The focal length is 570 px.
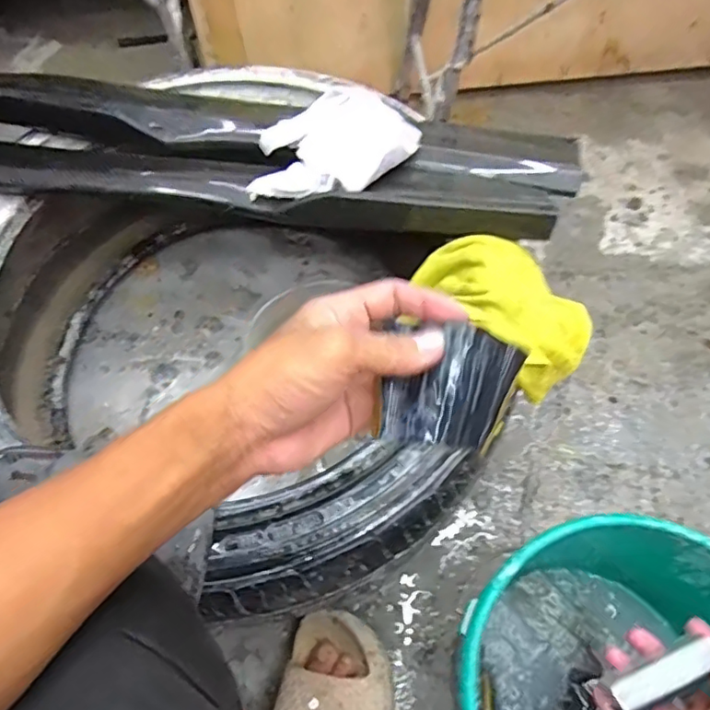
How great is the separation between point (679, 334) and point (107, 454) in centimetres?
85.8

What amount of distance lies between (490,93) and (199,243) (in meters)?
0.631

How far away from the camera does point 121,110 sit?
0.709m

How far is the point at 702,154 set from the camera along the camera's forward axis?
105.6cm

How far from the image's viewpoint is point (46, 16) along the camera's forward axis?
1.304 meters

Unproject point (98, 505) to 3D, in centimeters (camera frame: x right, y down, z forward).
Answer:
(-11.6, 6.8, 25.8)

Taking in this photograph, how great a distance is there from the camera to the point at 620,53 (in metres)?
1.099

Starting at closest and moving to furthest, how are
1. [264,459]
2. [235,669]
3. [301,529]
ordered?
[264,459], [301,529], [235,669]

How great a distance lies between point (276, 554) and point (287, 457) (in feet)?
0.702

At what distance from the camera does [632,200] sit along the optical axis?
3.266 feet

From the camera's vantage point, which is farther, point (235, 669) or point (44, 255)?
point (44, 255)

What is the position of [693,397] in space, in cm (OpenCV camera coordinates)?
(48.9, 6.1, 82.2)

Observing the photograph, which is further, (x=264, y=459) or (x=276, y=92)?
(x=276, y=92)

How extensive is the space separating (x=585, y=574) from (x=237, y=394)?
0.504 m

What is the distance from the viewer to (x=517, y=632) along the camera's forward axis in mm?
594

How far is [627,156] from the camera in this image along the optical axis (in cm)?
103.6

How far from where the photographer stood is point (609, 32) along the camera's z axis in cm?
105.3

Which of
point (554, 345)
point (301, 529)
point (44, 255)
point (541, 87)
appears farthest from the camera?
point (541, 87)

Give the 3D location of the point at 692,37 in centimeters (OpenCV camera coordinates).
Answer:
(64.6, -60.7, 109.7)

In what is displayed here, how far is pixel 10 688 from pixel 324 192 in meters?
0.489

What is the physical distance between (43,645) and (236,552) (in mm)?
243

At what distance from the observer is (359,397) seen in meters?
0.344

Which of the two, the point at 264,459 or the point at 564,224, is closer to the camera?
the point at 264,459
